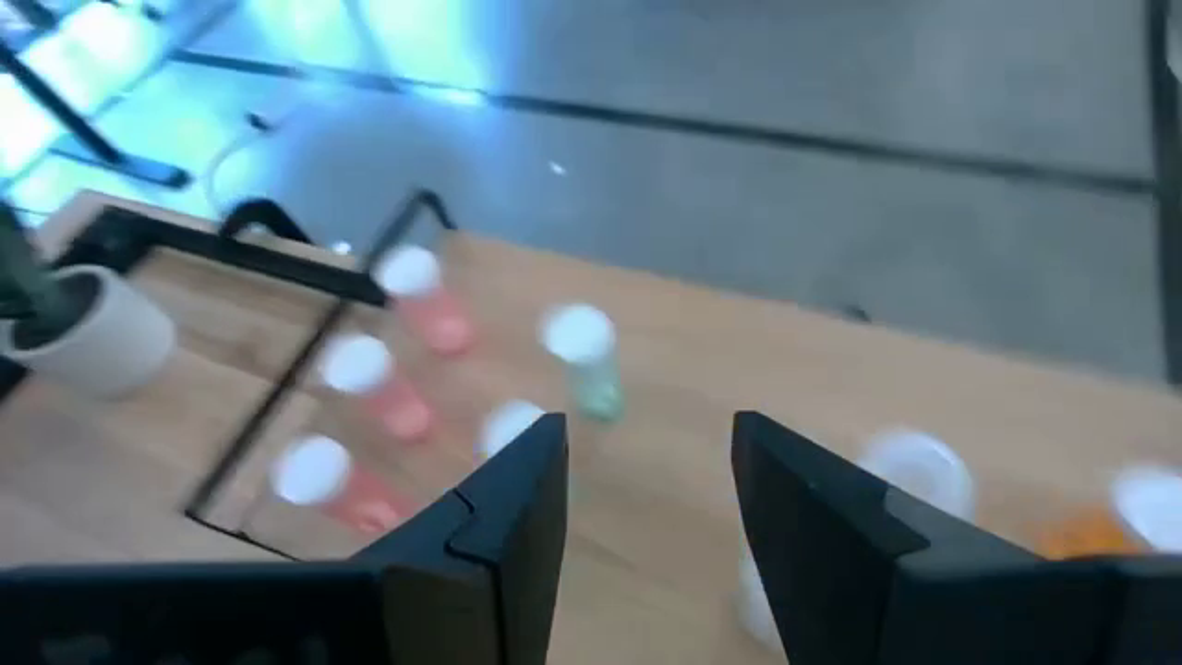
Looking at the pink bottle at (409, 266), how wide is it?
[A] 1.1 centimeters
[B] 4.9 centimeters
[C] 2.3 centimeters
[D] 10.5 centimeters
C
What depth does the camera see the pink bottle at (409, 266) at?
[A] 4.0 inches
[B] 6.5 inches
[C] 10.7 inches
C
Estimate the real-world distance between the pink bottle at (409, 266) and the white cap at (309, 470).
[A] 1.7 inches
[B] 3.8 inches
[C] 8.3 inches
B
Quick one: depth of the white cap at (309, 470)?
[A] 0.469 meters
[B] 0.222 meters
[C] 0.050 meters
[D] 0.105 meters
B
